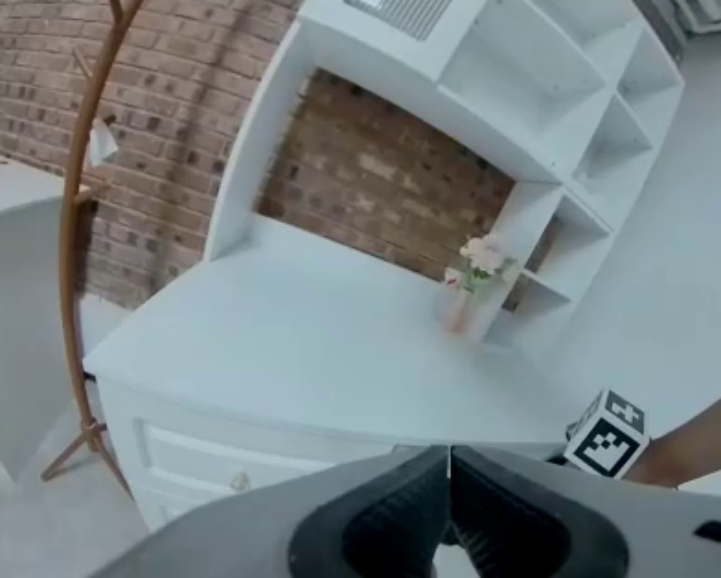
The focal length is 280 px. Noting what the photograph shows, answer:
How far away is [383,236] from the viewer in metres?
0.908

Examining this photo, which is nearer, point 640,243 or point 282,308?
point 282,308

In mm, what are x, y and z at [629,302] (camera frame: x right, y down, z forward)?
(1016, 35, 740)

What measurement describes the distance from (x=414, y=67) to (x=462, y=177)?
0.461 m

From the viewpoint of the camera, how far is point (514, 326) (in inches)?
35.66

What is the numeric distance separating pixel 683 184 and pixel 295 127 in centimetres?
143.0

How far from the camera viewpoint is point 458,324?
746 millimetres

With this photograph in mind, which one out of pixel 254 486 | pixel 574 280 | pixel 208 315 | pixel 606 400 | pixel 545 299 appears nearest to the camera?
pixel 606 400

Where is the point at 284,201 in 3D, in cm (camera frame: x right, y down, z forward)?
(-23.4, -26.1, 85.3)

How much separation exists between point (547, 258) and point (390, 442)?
34.84 inches

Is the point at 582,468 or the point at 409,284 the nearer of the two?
the point at 582,468

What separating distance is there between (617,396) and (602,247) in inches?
26.73

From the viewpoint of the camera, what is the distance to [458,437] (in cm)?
36.2

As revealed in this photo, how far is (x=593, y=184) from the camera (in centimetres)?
71.7

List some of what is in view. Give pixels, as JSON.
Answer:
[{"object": "wooden coat stand", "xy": [72, 225]}]

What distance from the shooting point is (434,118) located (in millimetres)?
666

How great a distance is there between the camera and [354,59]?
0.535 metres

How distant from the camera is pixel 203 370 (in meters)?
0.337
